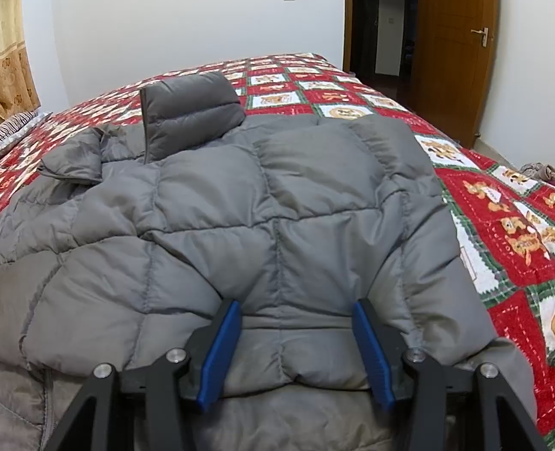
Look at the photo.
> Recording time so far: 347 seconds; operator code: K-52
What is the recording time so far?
The recording time so far is 347 seconds.
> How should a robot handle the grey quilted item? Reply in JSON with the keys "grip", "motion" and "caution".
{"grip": "pinch a fold of the fabric gently", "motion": "lift slowly and smoothly", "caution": "avoid snagging or tearing the stitched seams"}
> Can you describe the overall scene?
A grey quilted item, which looks like a puffer jacket, lies on a patterned red cover in a room with pale walls. A brown door stands open in the background, and a gripper reaches in from the bottom edge.
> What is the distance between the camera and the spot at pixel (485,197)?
Looks like 18.2 cm.
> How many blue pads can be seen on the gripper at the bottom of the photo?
There are two blue pads on the gripper.
